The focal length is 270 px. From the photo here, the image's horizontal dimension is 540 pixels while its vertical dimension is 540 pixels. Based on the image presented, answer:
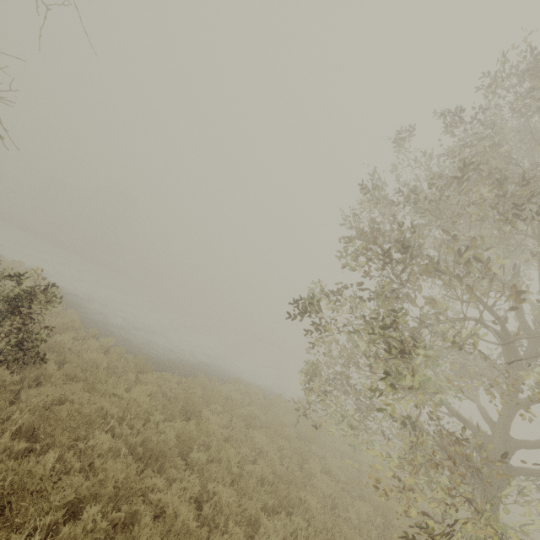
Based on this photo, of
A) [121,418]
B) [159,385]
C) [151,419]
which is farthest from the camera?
[159,385]

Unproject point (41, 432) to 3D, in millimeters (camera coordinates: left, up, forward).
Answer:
(4068, -2895, 4812)

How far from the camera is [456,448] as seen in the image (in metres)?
4.67

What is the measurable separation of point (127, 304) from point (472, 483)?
87.5 feet

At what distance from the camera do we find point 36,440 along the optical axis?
4941 mm

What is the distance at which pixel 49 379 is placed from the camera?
659cm

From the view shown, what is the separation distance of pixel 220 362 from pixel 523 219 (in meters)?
18.3

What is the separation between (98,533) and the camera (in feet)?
12.3

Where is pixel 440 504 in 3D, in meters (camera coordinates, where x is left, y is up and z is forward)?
(-2.78, -3.82, 4.39)

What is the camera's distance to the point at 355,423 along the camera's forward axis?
24.5 feet

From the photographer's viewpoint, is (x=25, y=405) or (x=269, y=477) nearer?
(x=25, y=405)

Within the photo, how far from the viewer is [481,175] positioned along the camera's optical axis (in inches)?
252

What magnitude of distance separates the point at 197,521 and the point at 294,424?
26.1 ft

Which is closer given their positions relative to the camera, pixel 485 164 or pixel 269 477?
pixel 485 164

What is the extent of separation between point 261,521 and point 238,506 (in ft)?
2.04

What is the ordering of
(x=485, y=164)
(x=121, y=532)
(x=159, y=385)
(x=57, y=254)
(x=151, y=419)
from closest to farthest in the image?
(x=121, y=532), (x=485, y=164), (x=151, y=419), (x=159, y=385), (x=57, y=254)

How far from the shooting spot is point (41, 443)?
4684 mm

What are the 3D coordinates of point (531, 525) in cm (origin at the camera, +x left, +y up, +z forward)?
(-309, -302, 320)

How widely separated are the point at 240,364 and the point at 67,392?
677 inches

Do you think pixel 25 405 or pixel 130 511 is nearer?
pixel 130 511

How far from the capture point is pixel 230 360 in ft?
72.9

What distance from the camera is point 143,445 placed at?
6.27 m
